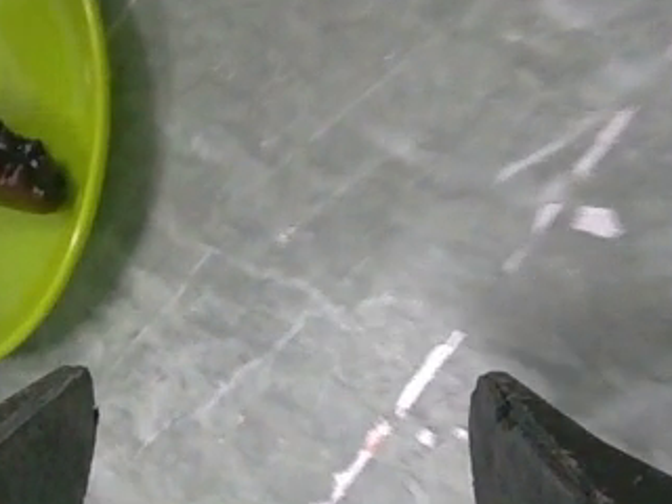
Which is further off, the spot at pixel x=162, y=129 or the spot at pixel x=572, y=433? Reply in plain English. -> Comparing the spot at pixel x=572, y=433 and the spot at pixel x=162, y=129, the more distant object is the spot at pixel x=162, y=129.
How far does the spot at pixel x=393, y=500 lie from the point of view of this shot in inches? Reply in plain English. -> Seen from the camera, the spot at pixel x=393, y=500 lies at a depth of 8.2 in.
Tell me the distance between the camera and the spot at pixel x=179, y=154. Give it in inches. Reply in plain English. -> Seen from the camera, the spot at pixel x=179, y=154 lies at a depth of 9.5 in.
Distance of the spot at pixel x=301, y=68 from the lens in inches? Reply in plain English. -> From where the picture was taken, the spot at pixel x=301, y=68 is about 8.7 in away.
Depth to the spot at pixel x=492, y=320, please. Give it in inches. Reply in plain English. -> The z-distance from the camera to the spot at pixel x=492, y=320 is 7.7 in.
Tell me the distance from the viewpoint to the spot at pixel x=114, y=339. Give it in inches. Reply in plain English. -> From the viewpoint of this photo, the spot at pixel x=114, y=339 is 10.1 in away.
